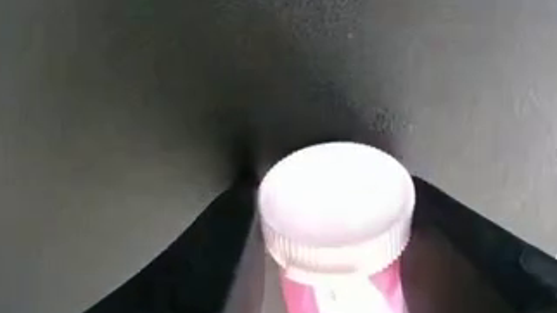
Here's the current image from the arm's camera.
In this image, the depth of point (144, 70) is roughly 90mm.
The image puts point (218, 189) at a depth of 105mm.
The pink pill bottle near (334, 270) is at a depth of 86mm.
The range from the camera to point (118, 128) is 95mm.
Going straight from point (57, 187) to point (218, 189) covers 28mm.
Point (191, 76) appears at a camera distance of 92mm.
From the look of it, point (497, 170) is 114mm from the camera.
